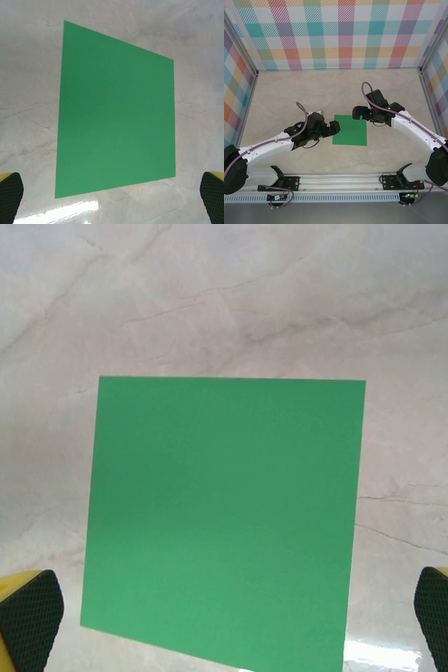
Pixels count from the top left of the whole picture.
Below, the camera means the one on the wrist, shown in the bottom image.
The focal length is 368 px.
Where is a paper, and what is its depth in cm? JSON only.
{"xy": [222, 513], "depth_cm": 24.4}
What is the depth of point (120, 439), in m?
0.270
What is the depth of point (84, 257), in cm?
28.4
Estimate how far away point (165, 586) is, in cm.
25.5
